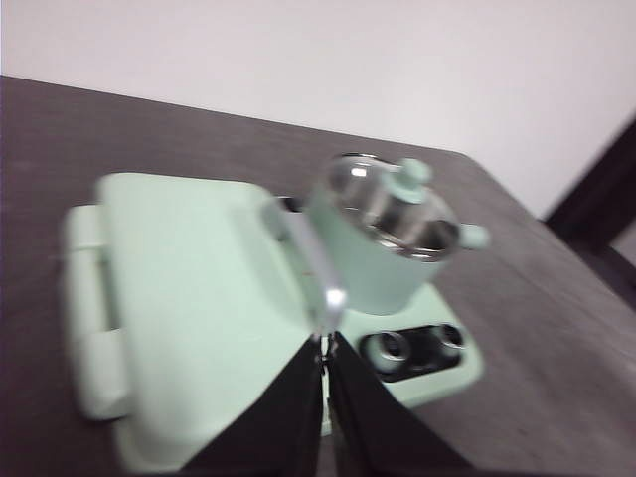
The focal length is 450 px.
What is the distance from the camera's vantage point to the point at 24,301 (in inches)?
14.62

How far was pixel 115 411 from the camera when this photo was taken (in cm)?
27.4

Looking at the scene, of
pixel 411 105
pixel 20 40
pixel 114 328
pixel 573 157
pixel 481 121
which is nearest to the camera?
pixel 114 328

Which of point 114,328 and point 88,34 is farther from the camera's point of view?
point 88,34

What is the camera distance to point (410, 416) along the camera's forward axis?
0.263 ft

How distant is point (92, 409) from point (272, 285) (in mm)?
154

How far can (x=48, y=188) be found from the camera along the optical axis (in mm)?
474

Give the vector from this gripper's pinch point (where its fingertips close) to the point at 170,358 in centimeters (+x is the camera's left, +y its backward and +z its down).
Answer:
(10.0, -16.7, 4.7)

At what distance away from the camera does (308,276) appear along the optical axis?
0.361 metres

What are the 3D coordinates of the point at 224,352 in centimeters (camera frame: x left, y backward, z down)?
(6.9, -30.9, 7.7)

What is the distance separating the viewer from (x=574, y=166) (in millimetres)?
1457

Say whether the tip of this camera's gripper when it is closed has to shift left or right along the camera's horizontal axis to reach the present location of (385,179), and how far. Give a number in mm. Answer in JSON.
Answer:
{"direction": "right", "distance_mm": 57}

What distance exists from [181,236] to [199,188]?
2.88 inches

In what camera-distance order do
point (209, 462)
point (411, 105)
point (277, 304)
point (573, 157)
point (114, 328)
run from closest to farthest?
point (209, 462), point (114, 328), point (277, 304), point (411, 105), point (573, 157)

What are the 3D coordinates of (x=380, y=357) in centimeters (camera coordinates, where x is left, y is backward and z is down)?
(-4.7, -39.0, 10.2)

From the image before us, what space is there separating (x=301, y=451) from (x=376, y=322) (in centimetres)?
36.3

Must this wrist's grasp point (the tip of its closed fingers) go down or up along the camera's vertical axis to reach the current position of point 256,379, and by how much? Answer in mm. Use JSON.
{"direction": "down", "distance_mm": 64}

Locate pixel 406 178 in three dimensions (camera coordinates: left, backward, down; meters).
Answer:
(-0.077, -0.429, -0.058)

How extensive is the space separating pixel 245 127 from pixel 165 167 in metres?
0.216

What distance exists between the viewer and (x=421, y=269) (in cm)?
41.7

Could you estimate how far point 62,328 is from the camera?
0.368 metres

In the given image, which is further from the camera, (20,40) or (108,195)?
(20,40)

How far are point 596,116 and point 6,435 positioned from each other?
58.56 inches

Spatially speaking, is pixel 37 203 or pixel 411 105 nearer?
pixel 37 203

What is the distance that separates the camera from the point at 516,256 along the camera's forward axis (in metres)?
0.827

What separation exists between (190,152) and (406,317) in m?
0.379

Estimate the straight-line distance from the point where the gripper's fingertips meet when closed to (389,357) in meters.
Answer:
0.281
